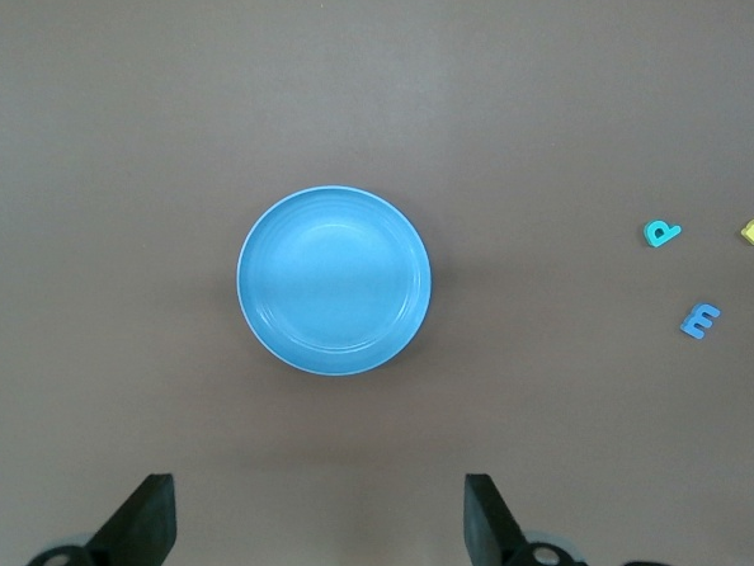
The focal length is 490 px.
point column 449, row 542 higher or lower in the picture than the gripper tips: lower
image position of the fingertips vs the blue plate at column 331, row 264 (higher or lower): lower
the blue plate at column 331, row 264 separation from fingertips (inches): 14.2
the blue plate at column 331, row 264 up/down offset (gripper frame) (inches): 2.6 up
